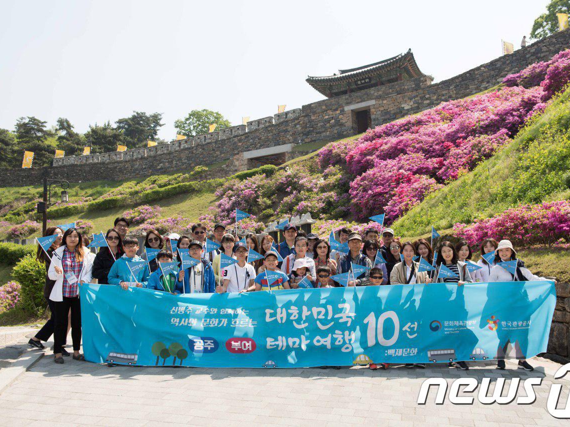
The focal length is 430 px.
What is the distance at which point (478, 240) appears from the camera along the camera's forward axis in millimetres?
8195

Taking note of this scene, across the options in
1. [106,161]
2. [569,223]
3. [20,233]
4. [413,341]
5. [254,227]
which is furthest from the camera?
[106,161]

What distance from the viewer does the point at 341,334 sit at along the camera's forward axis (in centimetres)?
527

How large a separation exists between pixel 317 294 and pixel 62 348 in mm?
3521

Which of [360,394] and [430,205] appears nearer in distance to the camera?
[360,394]

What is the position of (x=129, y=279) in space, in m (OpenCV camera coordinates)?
(-2.13, 0.90, 5.93)

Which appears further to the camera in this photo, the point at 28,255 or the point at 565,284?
the point at 28,255

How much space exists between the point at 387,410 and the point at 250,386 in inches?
58.8

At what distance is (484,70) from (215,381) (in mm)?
22535

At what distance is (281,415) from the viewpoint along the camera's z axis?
12.3 ft

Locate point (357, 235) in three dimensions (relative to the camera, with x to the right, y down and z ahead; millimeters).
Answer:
(1105, 340, 6546)

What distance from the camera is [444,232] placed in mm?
9262

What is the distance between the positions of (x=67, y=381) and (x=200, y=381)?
1.52 m

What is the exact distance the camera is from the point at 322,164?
21483mm

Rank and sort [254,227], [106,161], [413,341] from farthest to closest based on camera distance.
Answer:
[106,161] > [254,227] > [413,341]

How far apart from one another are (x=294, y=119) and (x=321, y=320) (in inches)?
966

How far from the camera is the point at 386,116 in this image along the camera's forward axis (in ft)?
81.1

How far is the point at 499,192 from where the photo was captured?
9788 millimetres

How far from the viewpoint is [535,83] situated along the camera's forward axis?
18.7m

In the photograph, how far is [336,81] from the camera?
29405 mm

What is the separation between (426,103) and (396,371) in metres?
21.1

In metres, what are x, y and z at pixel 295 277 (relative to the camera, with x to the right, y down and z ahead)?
(0.14, 0.91, 6.14)

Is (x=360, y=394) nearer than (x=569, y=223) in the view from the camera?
Yes
